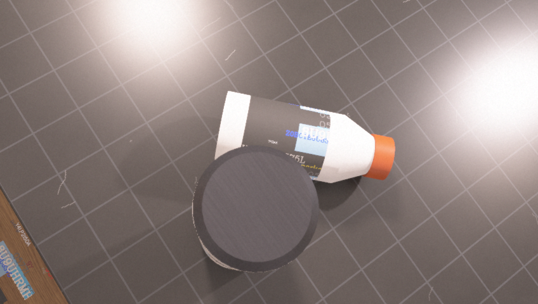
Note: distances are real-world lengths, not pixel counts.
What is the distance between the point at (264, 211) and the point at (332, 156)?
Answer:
4 inches.
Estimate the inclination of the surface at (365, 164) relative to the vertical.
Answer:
43 degrees.
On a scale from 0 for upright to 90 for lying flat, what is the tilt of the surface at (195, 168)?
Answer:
90 degrees.
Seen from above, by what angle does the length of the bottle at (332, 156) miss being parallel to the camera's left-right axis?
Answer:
10 degrees.
